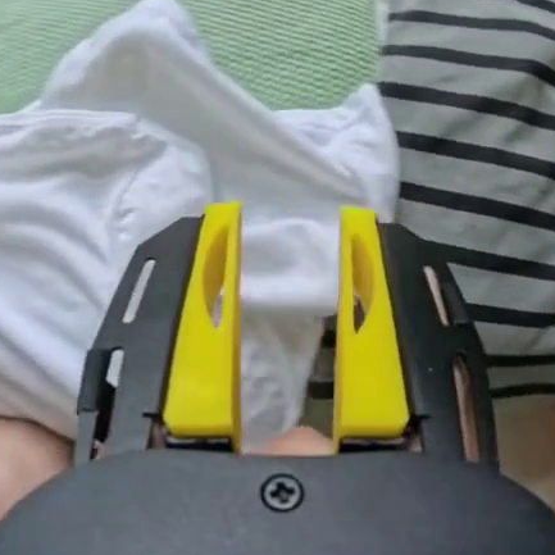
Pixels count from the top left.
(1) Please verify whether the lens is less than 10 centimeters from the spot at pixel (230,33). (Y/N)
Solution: N
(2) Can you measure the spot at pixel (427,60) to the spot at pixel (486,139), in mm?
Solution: ~66 millimeters
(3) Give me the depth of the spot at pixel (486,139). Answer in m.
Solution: ~0.186 meters
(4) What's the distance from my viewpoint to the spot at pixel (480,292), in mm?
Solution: ~199 millimeters
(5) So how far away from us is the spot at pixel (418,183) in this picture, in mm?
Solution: ~202 millimeters
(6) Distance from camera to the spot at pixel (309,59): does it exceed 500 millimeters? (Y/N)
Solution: N
